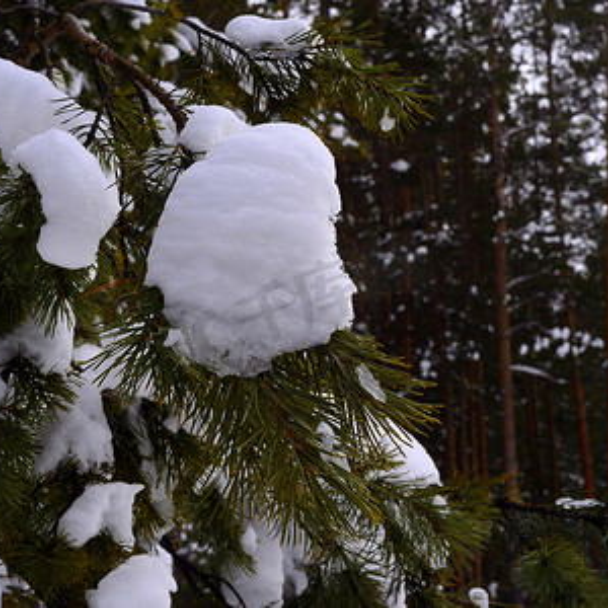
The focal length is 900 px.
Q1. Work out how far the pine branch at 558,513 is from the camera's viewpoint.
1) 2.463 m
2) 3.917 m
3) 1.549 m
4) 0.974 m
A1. 3) 1.549 m

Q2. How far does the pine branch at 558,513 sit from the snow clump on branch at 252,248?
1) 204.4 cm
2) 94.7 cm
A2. 2) 94.7 cm

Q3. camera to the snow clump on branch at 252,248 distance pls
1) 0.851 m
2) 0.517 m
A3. 1) 0.851 m

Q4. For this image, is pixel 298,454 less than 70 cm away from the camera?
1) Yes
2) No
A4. 2) No

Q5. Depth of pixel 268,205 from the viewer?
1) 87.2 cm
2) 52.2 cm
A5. 1) 87.2 cm

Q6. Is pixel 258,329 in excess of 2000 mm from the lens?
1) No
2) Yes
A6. 1) No

